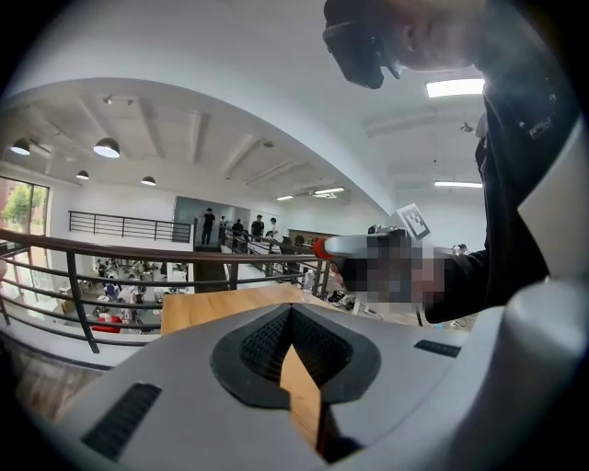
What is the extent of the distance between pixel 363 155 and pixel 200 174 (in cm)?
537.9

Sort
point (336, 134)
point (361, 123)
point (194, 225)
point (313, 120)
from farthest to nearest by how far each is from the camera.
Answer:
point (194, 225)
point (361, 123)
point (336, 134)
point (313, 120)

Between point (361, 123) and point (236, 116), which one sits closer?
point (236, 116)

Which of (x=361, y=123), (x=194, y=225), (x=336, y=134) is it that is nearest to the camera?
(x=336, y=134)

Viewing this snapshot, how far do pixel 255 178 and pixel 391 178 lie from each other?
4562 millimetres

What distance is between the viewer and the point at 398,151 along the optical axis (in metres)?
2.26

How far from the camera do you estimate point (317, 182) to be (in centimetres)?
459.0

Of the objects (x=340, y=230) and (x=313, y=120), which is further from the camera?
(x=340, y=230)

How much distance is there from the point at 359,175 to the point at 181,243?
18.546 feet

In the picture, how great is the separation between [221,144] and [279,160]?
178.2cm

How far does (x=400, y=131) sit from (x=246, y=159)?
401.5 cm

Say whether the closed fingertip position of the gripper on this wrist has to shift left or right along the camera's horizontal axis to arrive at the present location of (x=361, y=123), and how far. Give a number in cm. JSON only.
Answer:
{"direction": "right", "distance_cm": 116.2}

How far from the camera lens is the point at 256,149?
10.907ft

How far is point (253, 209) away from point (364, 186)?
15.947ft

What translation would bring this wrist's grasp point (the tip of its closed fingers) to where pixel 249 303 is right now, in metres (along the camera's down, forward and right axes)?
(0.310, 0.604, -0.256)

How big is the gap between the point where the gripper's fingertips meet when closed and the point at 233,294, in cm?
78.8

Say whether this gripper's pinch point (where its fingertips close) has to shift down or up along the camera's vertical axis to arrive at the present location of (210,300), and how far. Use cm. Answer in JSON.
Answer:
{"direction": "down", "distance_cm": 27.2}

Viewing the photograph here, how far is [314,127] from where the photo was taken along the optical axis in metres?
1.28

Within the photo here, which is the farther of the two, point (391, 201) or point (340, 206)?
point (340, 206)

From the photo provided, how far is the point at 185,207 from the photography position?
4.31m

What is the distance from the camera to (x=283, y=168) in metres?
4.00

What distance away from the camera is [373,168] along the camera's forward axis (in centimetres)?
233.7

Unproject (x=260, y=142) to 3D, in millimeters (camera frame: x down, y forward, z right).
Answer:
(-2385, 3005, -833)

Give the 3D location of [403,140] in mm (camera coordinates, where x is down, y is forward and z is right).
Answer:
(-1875, 1927, 2084)

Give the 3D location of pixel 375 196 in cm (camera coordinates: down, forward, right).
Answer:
(-82.1, 245.7, 158.2)

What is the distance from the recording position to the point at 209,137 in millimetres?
2961

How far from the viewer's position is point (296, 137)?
1145 mm
